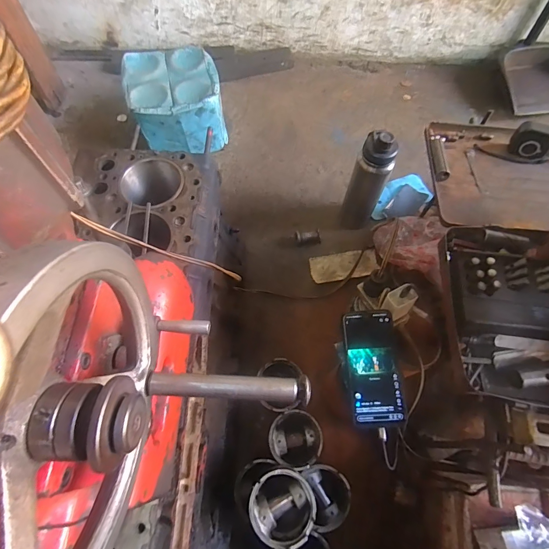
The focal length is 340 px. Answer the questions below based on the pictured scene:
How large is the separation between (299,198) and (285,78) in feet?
1.611

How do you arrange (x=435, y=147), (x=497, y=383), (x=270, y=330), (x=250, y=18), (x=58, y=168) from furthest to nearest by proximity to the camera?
1. (x=250, y=18)
2. (x=270, y=330)
3. (x=435, y=147)
4. (x=497, y=383)
5. (x=58, y=168)

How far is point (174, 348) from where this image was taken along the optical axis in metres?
0.383

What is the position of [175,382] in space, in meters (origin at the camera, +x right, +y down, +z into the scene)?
(-0.064, 0.070, 0.218)

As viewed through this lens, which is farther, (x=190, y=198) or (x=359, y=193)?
(x=359, y=193)

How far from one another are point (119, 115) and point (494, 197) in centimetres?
103.6

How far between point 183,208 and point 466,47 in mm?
1157

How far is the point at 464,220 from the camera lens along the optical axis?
454 mm

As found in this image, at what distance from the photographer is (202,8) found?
1.025 metres

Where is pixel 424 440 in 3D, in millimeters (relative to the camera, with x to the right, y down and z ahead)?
(246, 272, 556)

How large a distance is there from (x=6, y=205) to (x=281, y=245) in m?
0.672

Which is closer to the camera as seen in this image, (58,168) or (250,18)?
(58,168)

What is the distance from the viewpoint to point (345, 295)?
31.71 inches

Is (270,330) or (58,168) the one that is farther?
(270,330)

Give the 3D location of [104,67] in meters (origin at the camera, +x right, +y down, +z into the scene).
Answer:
(-0.559, -0.681, 1.114)

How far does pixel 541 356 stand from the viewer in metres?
0.371

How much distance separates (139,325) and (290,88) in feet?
3.657

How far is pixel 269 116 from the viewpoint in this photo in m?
1.051

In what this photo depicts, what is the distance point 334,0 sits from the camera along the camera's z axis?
3.293 feet

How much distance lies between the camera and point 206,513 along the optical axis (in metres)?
0.557

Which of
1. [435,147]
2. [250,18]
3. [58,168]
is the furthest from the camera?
[250,18]

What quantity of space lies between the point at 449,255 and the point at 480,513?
37.0 cm

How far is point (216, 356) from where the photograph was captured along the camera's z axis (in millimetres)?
654
